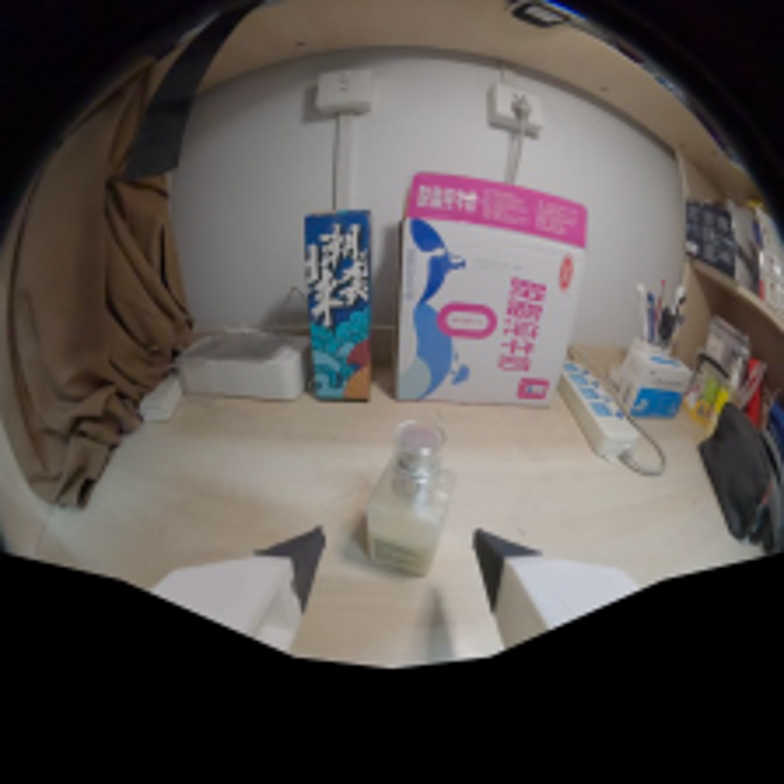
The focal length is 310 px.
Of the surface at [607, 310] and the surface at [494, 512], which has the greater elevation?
surface at [607, 310]

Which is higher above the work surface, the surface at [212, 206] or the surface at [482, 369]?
surface at [212, 206]

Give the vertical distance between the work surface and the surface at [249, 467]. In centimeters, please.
0.0

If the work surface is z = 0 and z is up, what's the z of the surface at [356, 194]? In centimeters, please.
27.6

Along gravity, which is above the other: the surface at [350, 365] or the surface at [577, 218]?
surface at [577, 218]

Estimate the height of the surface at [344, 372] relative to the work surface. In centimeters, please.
4.6

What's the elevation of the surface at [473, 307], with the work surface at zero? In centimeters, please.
13.2

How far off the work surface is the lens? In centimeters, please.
21.5

